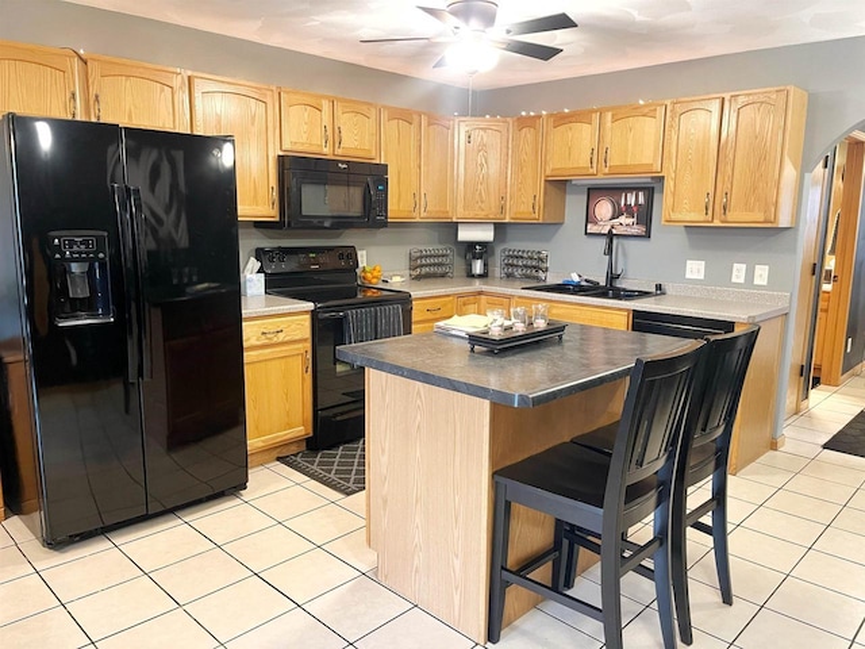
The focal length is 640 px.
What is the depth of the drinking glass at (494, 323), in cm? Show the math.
Opposite edges: (495, 308), (495, 335)
Physical size ≈ 9.7 cm
Size in pixels = 335 - 308 = 27 px
Distance from the camera = focal length · physical size / size in pixels = 640 · 9.7 / 27 = 229.9 cm
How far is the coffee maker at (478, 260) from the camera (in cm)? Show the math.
Opposite edges: (477, 242), (477, 278)
Physical size ≈ 29.2 cm
Size in pixels = 278 - 242 = 36 px
Distance from the camera = focal length · physical size / size in pixels = 640 · 29.2 / 36 = 519.1 cm
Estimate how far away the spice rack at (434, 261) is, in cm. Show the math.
Opposite edges: (408, 262), (454, 262)
Physical size ≈ 36.9 cm
Size in pixels = 454 - 408 = 46 px
Distance from the camera = focal length · physical size / size in pixels = 640 · 36.9 / 46 = 513.4 cm
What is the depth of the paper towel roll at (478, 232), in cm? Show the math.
Opposite edges: (456, 232), (494, 232)
Physical size ≈ 30.7 cm
Size in pixels = 494 - 456 = 38 px
Distance from the camera = focal length · physical size / size in pixels = 640 · 30.7 / 38 = 517.1 cm
